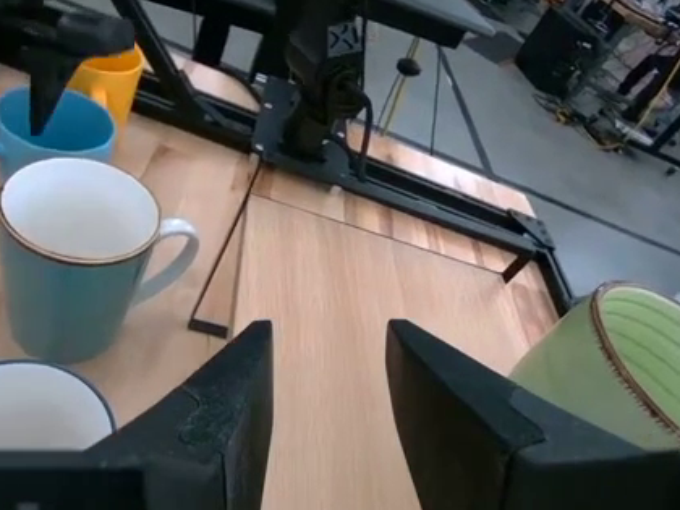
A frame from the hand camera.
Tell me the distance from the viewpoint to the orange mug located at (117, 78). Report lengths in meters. Roughly 0.46 m
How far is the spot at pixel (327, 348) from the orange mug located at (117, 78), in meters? Roughly 0.34 m
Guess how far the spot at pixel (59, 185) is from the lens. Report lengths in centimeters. Roughly 31 cm
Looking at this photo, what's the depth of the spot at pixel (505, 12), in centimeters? Roughly 508 cm
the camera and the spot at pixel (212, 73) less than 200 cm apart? Yep
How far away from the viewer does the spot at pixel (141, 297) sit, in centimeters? Roughly 39 cm
